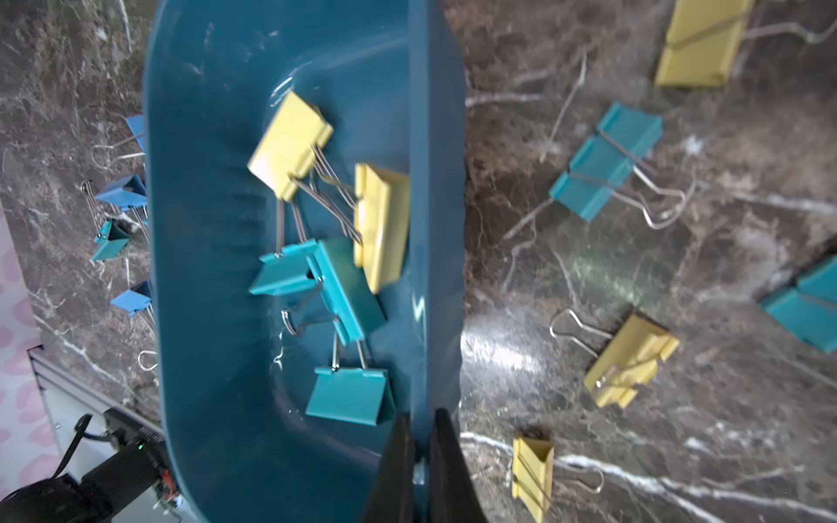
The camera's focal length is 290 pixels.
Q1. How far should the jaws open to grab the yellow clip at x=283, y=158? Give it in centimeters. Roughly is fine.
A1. 3 cm

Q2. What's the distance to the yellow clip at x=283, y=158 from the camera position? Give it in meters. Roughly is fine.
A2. 0.17 m

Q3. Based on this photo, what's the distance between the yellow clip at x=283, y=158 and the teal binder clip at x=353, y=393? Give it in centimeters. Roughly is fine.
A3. 13 cm

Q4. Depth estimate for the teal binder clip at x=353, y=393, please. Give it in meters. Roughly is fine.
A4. 0.17 m

